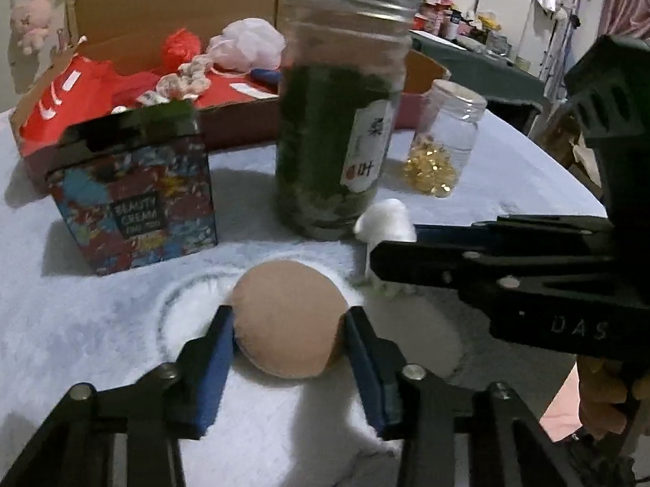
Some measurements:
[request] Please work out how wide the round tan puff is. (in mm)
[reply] Probably around 46 mm.
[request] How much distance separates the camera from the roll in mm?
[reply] The depth is 145 mm.
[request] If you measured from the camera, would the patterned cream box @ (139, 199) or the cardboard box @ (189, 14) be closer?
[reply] The patterned cream box sits closer.
